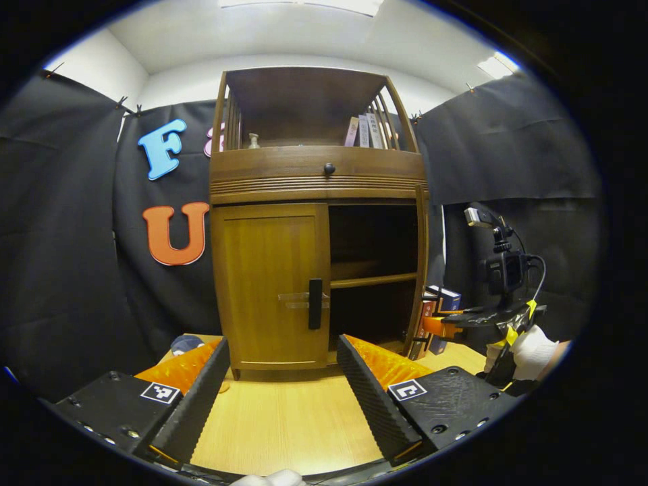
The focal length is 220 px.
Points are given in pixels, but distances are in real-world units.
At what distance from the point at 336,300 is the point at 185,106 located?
1272mm

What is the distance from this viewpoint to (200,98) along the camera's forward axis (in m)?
0.751

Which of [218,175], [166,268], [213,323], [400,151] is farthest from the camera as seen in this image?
[213,323]

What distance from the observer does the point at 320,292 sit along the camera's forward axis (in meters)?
0.467

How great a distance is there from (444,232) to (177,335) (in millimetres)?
1577

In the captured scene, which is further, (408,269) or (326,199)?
(408,269)

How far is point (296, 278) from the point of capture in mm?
477

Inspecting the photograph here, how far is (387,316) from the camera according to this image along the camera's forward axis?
75.3 cm

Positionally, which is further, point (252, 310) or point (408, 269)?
point (408, 269)

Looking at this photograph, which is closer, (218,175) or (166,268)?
(218,175)

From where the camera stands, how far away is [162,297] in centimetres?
72.9

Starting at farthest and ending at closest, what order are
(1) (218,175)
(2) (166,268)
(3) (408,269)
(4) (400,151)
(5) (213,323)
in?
(5) (213,323) > (2) (166,268) > (3) (408,269) > (4) (400,151) > (1) (218,175)

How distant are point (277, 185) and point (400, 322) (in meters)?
0.598

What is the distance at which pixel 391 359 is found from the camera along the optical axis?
0.352 feet

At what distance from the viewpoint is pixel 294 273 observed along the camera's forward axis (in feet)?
1.557

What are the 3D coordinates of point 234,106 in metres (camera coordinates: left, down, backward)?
(0.289, -0.555, -0.574)

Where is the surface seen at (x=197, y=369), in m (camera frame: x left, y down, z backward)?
(0.066, 0.081, -0.085)

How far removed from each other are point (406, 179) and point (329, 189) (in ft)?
0.664

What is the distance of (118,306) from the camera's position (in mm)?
535

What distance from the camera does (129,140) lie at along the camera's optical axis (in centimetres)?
58.2

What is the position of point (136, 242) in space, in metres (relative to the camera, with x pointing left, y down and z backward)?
(0.777, -0.005, -0.655)

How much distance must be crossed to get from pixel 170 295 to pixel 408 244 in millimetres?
964

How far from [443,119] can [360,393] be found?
4.709 feet
